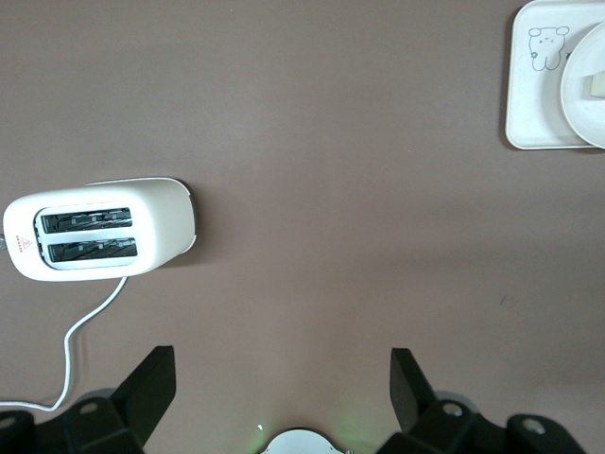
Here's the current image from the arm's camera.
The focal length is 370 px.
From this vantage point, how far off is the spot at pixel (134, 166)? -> The distance between the lens and the spot at pixel (134, 166) is 63.8 centimetres.
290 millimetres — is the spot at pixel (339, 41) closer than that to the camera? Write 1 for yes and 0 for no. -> 0
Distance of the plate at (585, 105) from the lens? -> Along the camera's viewing axis, the plate at (585, 105) is 57.9 centimetres out.
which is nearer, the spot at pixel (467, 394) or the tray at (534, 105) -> Of the spot at pixel (467, 394) and the tray at (534, 105), nearest the camera position is the tray at (534, 105).
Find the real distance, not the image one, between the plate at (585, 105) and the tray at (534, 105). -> The vector from the plate at (585, 105) to the tray at (534, 105) has a length of 7.9 centimetres.
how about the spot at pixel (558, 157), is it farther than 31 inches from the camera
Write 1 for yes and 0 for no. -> 0
